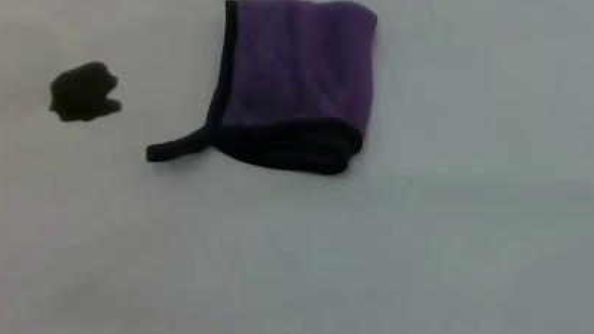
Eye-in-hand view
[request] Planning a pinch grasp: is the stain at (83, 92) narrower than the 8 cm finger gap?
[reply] yep
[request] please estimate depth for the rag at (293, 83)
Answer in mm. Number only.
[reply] 560
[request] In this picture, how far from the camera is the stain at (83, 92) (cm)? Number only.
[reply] 58.7
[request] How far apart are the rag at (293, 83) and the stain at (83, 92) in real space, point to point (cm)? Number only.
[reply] 14.1
